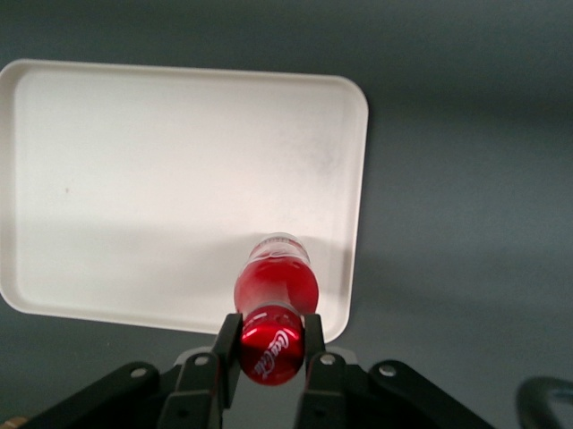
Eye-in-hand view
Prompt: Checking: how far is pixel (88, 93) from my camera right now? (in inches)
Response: Somewhere near 13.6 inches.

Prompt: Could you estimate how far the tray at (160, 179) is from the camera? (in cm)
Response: It's 35.2 centimetres away.

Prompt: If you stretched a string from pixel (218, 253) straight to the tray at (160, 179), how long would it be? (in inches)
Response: My estimate is 3.8 inches.

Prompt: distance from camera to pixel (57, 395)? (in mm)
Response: Depth: 384 millimetres.

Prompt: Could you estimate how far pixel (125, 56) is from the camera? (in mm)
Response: I'd estimate 342 millimetres.

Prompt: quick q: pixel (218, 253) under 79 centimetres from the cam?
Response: Yes.

